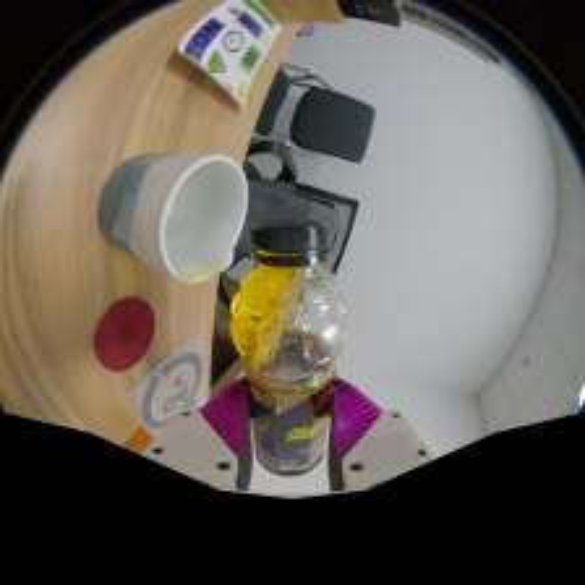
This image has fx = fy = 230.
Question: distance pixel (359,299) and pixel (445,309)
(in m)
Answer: Just about 0.63 m.

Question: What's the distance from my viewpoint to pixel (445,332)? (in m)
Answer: I'd estimate 1.36 m.

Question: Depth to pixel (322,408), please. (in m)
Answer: Around 0.12 m.

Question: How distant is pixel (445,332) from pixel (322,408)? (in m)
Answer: Somewhere around 1.66 m.

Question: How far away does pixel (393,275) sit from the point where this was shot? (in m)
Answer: About 1.34 m.

